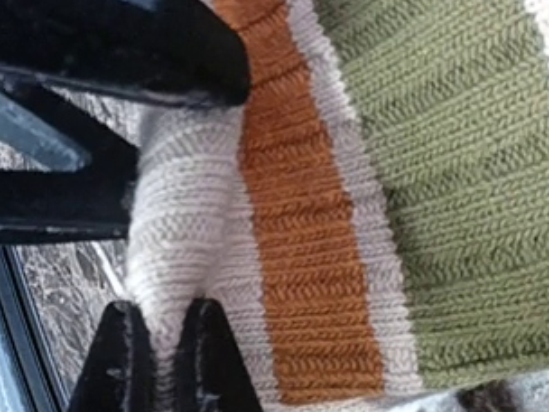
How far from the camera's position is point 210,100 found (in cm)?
8.0

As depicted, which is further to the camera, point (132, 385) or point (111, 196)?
point (111, 196)

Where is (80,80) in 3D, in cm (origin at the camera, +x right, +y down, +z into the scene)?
(-2.1, -1.4, 6.5)

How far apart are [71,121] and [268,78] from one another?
35 mm

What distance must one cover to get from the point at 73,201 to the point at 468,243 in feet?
0.190

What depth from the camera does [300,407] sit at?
0.105 meters

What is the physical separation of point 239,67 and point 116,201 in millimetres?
29

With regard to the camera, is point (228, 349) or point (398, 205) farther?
point (398, 205)

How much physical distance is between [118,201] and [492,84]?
0.058m

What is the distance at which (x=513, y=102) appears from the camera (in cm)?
7.8

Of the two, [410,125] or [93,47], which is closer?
[93,47]

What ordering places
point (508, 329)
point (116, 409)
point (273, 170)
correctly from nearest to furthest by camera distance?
point (116, 409), point (508, 329), point (273, 170)

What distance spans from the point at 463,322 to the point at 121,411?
5.2cm

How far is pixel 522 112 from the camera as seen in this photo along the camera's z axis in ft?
0.255

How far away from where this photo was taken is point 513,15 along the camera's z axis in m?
0.076

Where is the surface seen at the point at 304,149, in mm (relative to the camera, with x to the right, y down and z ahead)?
(5, -9, 102)

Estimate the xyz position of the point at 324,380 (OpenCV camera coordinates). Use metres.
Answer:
(0.009, 0.029, 0.100)

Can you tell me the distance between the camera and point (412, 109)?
0.089m

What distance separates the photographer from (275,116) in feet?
0.343

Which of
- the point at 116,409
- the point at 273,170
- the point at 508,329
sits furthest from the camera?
the point at 273,170

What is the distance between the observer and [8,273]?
25.0 centimetres

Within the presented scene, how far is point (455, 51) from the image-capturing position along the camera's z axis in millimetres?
83
